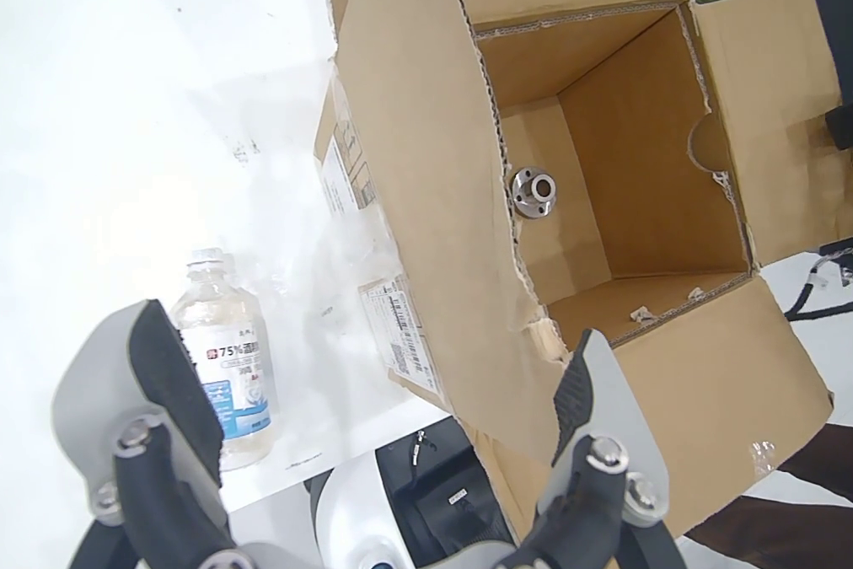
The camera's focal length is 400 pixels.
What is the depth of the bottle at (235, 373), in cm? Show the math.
Real size ≈ 17.8 cm
Endpoints: (196, 251), (262, 457)
Size in the image = √((262 - 196)² + (457 - 251)²) = 216 px
Distance from the camera = focal length × real size / size in the image = 400 × 17.8 / 216 = 33.0 cm
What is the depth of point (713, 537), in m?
0.917
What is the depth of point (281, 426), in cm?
38.4
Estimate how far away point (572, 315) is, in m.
0.400
